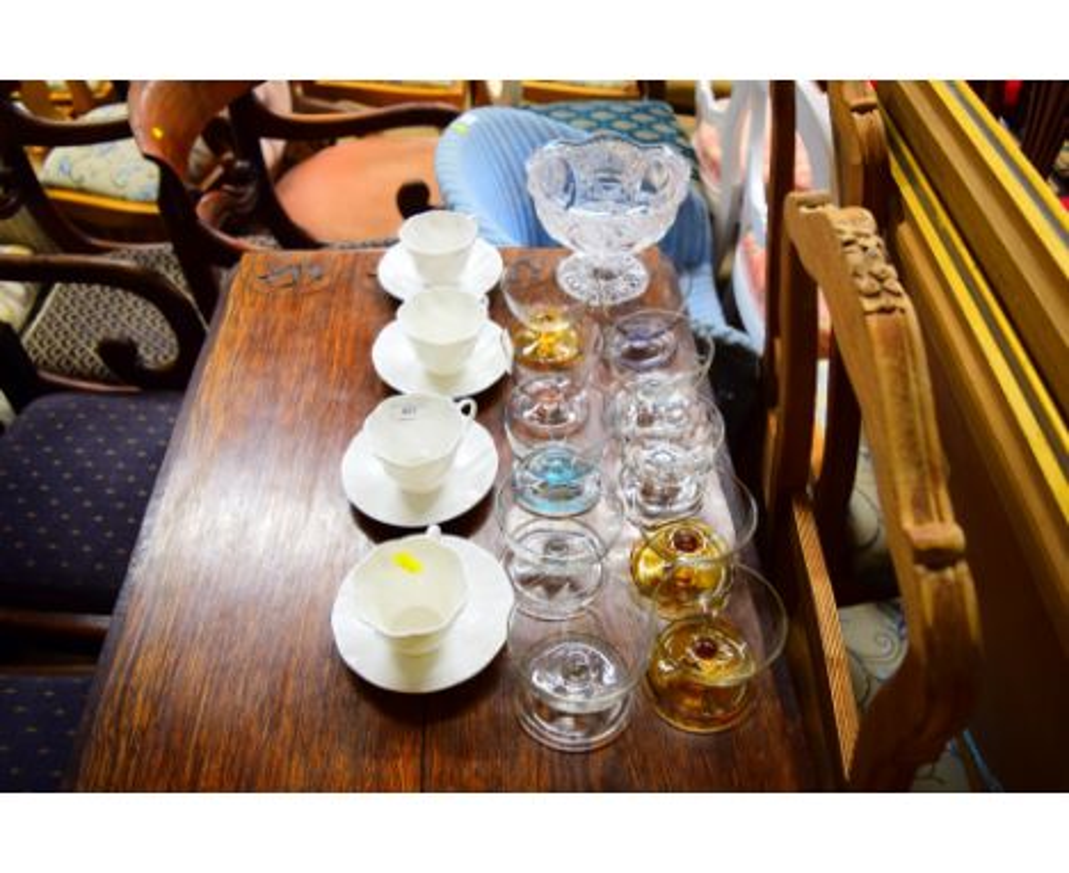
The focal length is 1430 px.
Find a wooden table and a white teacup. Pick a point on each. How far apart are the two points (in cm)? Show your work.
Wooden table: at (286, 567), depth ≈ 122.9 cm
White teacup: at (412, 590), depth ≈ 117.9 cm
Gap across the image ≈ 11.3 cm
Depth gap = 122.9 - 117.9 = 5.0 cm
Straight-line distance = √(gap across the image² + depth gap²) = √(11.3² + 5.0²) = 12.4 cm
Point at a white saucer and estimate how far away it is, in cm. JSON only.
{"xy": [455, 645], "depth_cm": 114.8}
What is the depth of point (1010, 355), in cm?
111.8
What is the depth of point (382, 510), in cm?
125.6
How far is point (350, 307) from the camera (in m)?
1.515
